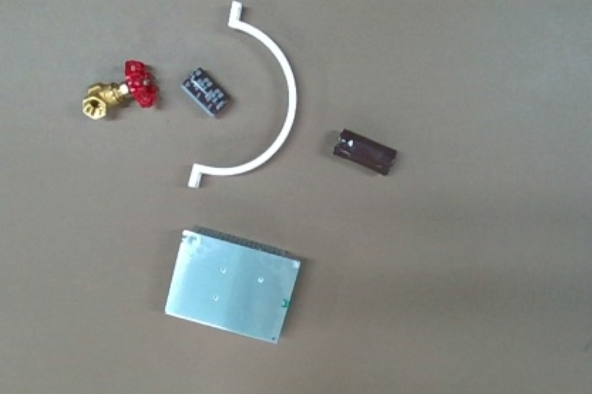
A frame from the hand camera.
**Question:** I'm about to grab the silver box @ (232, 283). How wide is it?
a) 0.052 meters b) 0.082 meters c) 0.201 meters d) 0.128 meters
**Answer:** d)

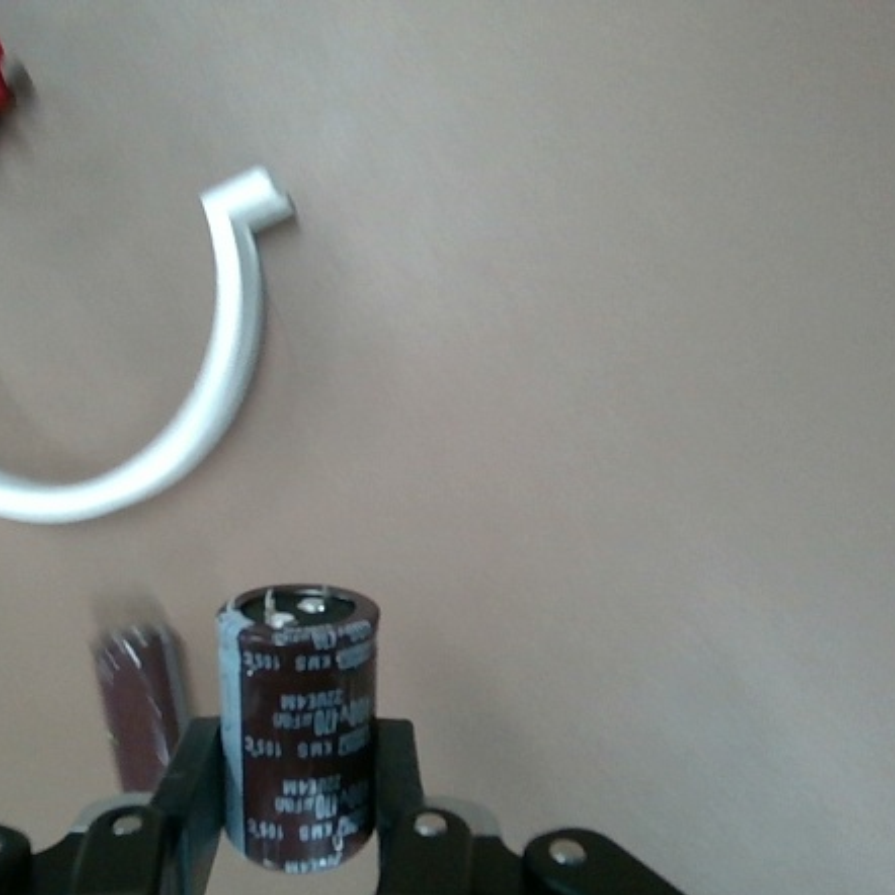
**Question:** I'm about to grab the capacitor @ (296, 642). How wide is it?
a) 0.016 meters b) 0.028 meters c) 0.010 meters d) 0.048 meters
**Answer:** b)

